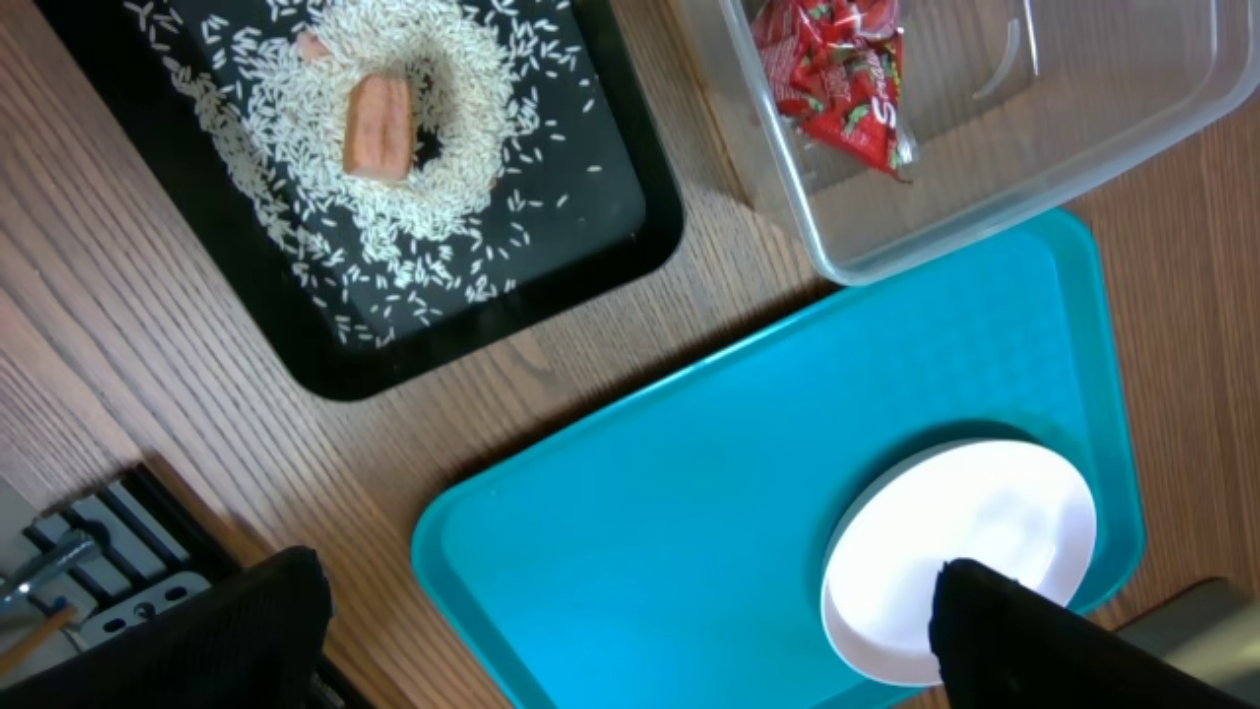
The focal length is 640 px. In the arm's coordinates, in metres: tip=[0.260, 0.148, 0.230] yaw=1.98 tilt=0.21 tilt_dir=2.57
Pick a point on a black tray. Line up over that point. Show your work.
Black tray: pixel (587, 255)
Spot straight below the gripper: (549, 266)
Gap right in the image ≈ 0.019 m
Gap up in the image ≈ 0.005 m
Image right, in the arm's axes = (cos(yaw), sin(yaw)) = (cos(1.98), sin(1.98)) = (-0.398, 0.917)
Image up, in the arm's axes = (-sin(yaw), cos(yaw)) = (-0.917, -0.398)
Move = gap right × image right + gap up × image up = 0.019 × (-0.398, 0.917) + 0.005 × (-0.917, -0.398) = (-0.012, 0.015) m
Goal = tip + move = (0.260, 0.148) + (-0.012, 0.015) = (0.248, 0.163) m
Distance to move = √((-0.012)² + 0.015²) = 0.019 m
Already lined up (within 0.02 m)? 0.019 < 0.02, so yes
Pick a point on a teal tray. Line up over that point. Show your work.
Teal tray: pixel (619, 558)
Spot straight below the gripper: (549, 266)
Gap right in the image ≈ 0.035 m
Gap up in the image ≈ -0.178 m
Image right, in the arm's axes = (cos(yaw), sin(yaw)) = (cos(1.98), sin(1.98)) = (-0.398, 0.917)
Image up, in the arm's axes = (-sin(yaw), cos(yaw)) = (-0.917, -0.398)
Move = gap right × image right + gap up × image up = 0.035 × (-0.398, 0.917) + (-0.178) × (-0.917, -0.398) = (0.149, 0.103) m
Goal = tip + move = (0.260, 0.148) + (0.149, 0.103) = (0.409, 0.251) m
Distance to move = √(0.149² + 0.103²) = 0.181 m
Already lined up (within 0.02 m)? 0.181 ≥ 0.02, so no
